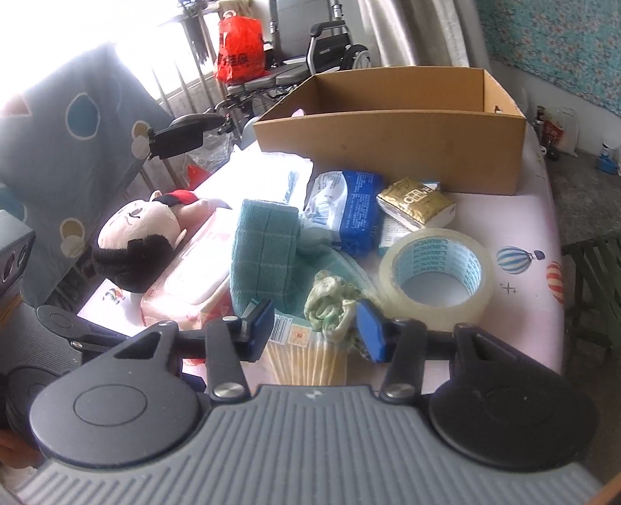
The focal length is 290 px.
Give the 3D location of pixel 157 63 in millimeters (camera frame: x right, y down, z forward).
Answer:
(-891, -994, 1242)

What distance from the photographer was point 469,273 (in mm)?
257

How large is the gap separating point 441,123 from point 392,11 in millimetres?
681

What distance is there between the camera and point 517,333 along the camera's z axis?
0.707 ft

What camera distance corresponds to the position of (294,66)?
120.6 centimetres

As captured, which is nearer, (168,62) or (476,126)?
(476,126)

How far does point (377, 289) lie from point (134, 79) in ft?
5.20

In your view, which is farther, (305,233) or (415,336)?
(305,233)

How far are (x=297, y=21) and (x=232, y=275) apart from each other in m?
1.60

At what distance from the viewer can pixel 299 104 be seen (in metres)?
0.52

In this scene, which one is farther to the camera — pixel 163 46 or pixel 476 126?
pixel 163 46

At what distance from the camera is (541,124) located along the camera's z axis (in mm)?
1095

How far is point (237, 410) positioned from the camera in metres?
0.05

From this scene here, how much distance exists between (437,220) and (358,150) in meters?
0.15

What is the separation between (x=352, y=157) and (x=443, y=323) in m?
0.26

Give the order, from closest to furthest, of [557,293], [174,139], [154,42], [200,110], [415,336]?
[415,336] < [557,293] < [174,139] < [154,42] < [200,110]

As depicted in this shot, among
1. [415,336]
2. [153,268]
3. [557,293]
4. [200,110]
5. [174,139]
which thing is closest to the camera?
[415,336]

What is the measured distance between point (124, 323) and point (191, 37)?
174.2 centimetres

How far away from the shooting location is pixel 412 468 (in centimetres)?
3.6

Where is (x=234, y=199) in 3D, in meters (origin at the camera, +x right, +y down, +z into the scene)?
(-0.140, -0.071, 0.488)

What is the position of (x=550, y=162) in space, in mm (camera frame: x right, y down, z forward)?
(1219, -400, 1106)

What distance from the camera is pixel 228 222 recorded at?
0.35 meters

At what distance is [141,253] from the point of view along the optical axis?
289 mm
